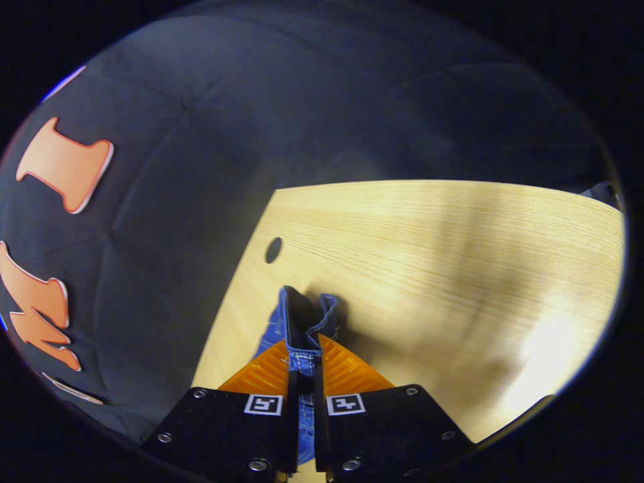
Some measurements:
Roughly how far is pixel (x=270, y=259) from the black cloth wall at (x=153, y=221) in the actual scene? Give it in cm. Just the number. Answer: 26.8
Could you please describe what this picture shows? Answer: A gripper with orange fingers holds a piece of blue denim fabric over a light wooden table, with dark cloth behind it and orange letters at the left.
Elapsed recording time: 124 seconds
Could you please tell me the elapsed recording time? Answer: The elapsed recording time is 124 seconds.
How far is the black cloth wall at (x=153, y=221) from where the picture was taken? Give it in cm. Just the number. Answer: 33.8
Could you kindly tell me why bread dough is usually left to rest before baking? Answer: Resting gives the yeast time to produce gas, which makes the dough rise.
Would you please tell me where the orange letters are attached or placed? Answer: On the dark cloth.
